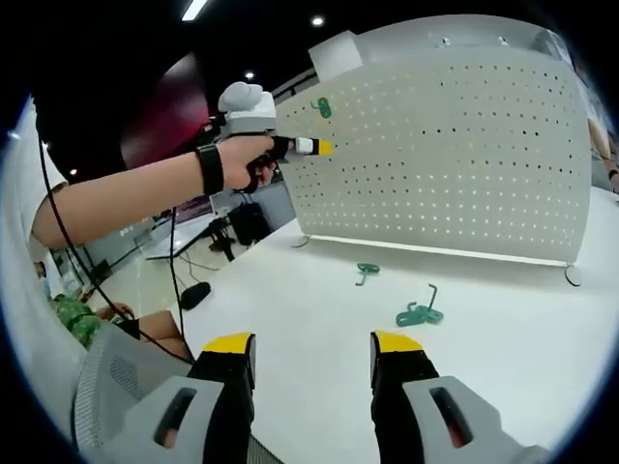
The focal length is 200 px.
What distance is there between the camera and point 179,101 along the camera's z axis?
471mm

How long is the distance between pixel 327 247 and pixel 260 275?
0.179 metres

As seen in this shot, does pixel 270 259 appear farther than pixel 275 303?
Yes

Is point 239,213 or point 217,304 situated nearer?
point 217,304

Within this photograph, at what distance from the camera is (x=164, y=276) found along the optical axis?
104.63 inches

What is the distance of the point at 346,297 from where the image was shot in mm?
334

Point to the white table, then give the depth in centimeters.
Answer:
(291, 309), 34.6 centimeters

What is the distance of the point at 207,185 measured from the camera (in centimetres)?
20.0

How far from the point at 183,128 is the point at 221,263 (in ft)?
7.617

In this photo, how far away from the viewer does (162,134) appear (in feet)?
1.765

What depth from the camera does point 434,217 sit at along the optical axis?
1.076 feet

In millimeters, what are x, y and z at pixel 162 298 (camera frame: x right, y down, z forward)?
(-1952, 768, 2059)

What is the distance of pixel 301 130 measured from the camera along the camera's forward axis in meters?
0.413

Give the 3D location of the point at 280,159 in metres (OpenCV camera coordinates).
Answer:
(-0.046, -0.115, 0.276)

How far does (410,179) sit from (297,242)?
36.4 cm

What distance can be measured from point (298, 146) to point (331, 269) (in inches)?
10.12

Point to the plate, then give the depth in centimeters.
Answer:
[455, 154], 24.7 centimeters

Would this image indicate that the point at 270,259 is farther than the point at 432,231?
Yes

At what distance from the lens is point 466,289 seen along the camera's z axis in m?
0.249
